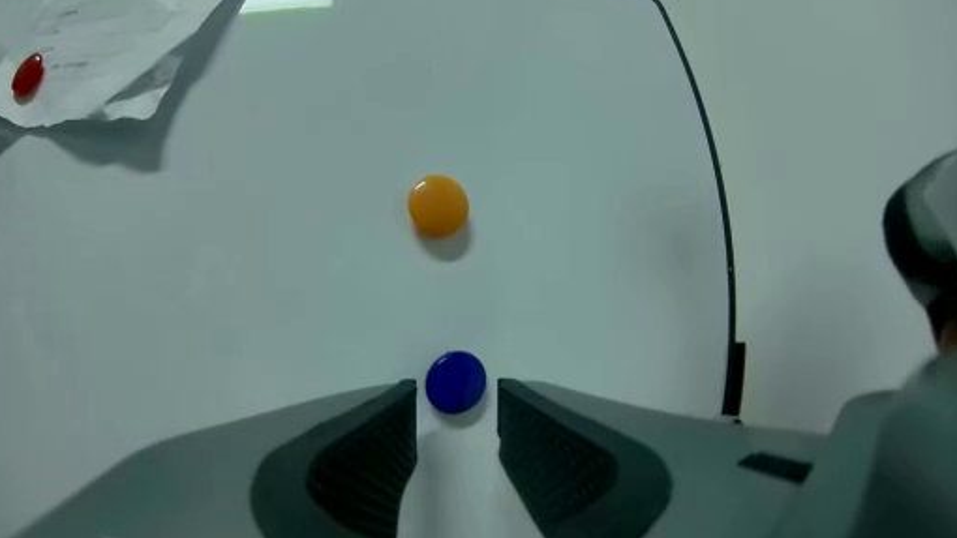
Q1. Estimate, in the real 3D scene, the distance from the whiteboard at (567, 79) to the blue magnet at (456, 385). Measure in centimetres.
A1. 22.0 centimetres

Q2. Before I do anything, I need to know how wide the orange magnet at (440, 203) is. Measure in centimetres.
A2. 2.8 centimetres

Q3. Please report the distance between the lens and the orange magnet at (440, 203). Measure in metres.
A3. 0.127 metres

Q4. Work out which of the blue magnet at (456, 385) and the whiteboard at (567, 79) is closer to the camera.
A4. The blue magnet

